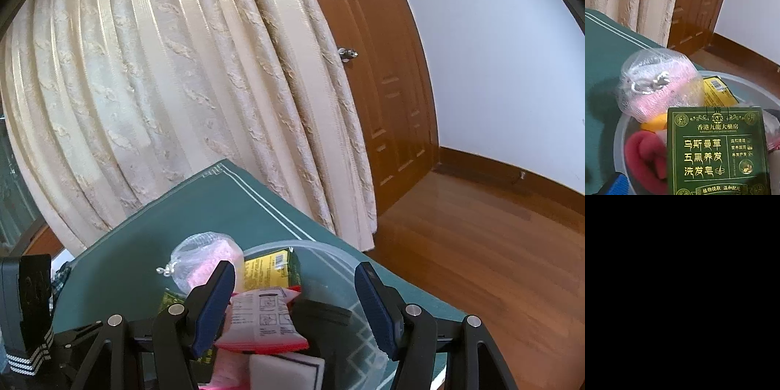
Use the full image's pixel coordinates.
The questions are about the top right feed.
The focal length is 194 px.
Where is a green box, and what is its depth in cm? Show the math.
Position in the image: (718, 158)
Edges: (667, 158), (767, 155)
Size in the image = sqrt((767 - 667)^2 + (158 - 155)^2) = 100 px
Actual size: about 6.4 cm
Depth = focal length * actual size / size in the image = 194 * 6.4 / 100 = 12.4 cm
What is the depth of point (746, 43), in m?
1.738
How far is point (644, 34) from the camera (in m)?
0.695
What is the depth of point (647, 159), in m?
0.157
